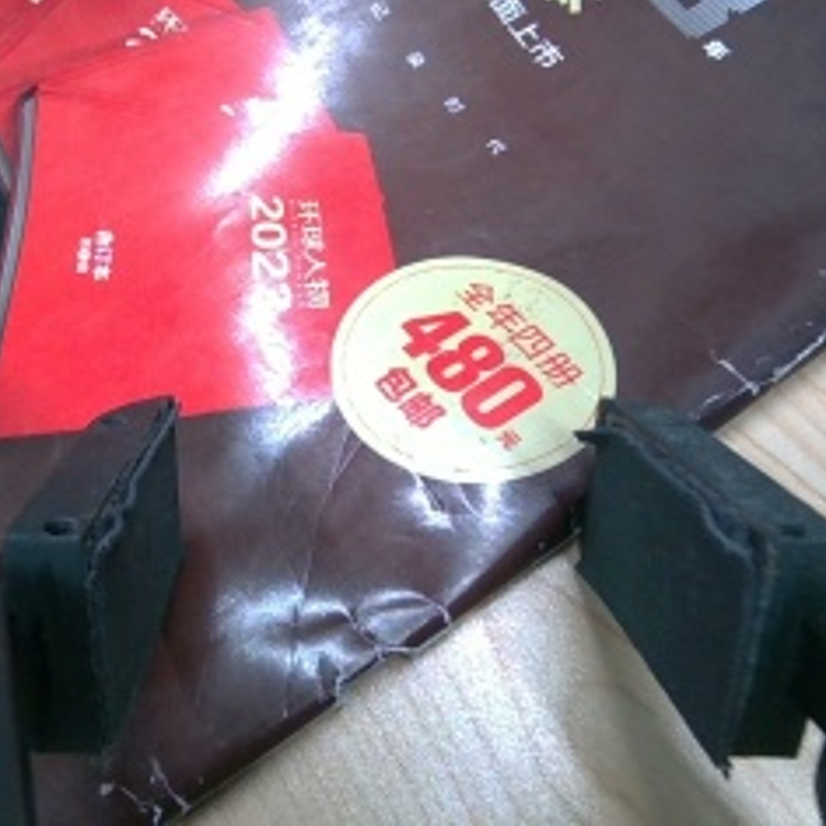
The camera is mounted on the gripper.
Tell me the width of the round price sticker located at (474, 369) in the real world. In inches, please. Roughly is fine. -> 2 in
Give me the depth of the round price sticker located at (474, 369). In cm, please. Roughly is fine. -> 13 cm
